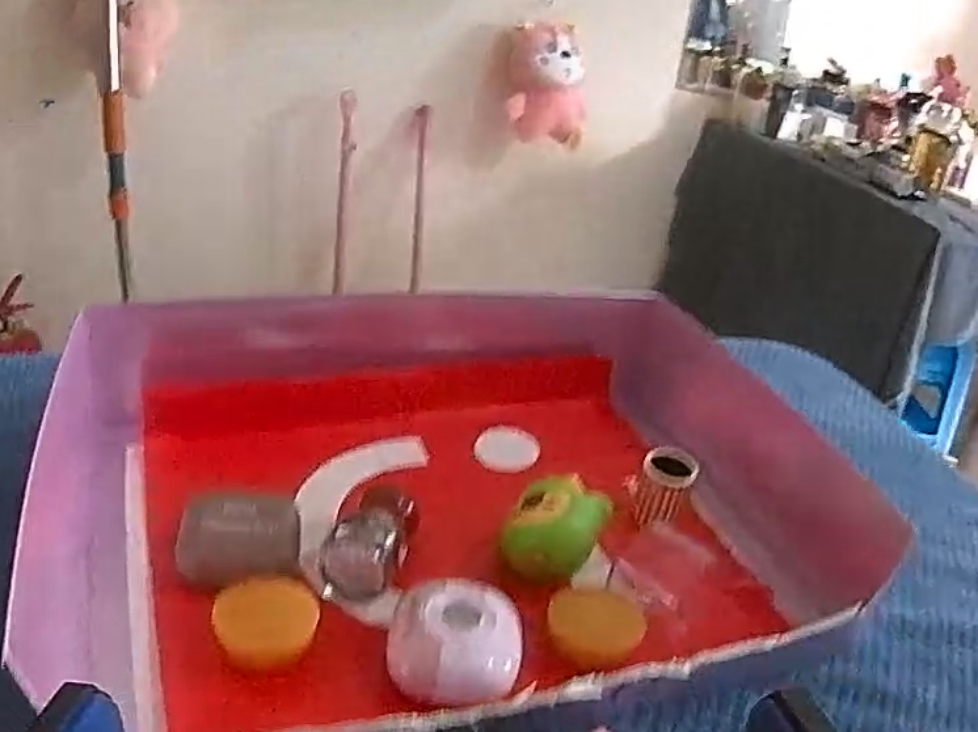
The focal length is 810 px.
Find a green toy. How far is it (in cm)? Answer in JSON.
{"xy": [548, 536], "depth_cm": 31.7}
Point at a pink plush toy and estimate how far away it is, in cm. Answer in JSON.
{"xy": [548, 104], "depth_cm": 136.4}
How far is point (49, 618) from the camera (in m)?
0.229
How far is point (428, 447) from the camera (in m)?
0.406
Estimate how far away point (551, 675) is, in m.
0.290
